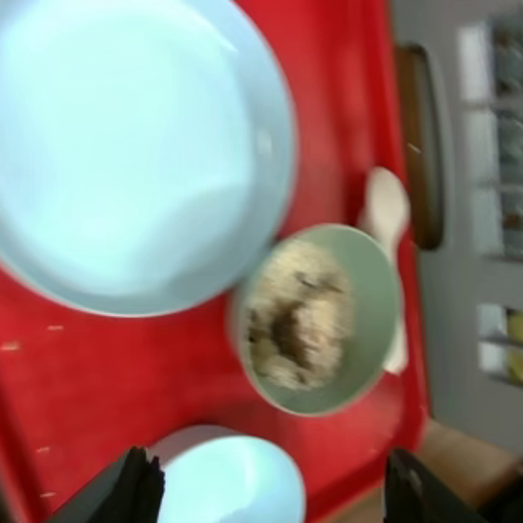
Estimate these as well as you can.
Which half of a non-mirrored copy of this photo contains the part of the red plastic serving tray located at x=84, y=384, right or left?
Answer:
left
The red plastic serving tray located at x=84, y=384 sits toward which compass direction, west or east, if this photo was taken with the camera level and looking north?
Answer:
west
